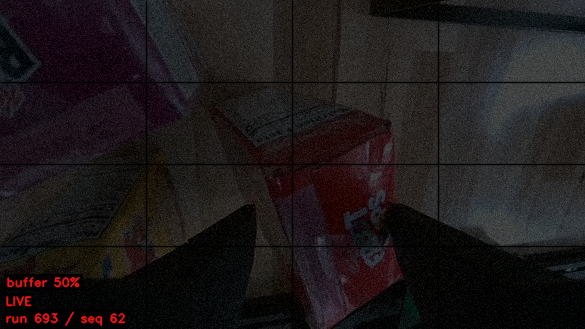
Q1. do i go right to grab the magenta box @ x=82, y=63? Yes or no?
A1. No.

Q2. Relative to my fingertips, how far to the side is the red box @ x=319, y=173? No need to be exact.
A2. Left 4 mm.

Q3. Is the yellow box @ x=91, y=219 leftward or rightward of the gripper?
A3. Left.

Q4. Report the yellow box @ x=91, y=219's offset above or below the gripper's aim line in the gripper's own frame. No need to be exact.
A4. Down 5 mm.

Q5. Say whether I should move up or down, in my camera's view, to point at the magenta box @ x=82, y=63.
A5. Up.

